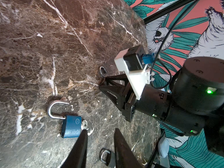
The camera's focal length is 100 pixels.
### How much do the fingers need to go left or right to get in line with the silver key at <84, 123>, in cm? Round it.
Measured sideways from the fingers, the position of the silver key at <84, 123> is 3 cm to the left.

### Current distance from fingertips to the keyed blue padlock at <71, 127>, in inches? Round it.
The gap from the gripper tips to the keyed blue padlock at <71, 127> is around 4 in.

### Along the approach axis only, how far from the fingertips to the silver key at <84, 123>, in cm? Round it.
In the pointing direction, the distance still to close between the jaws and the silver key at <84, 123> is 9 cm.

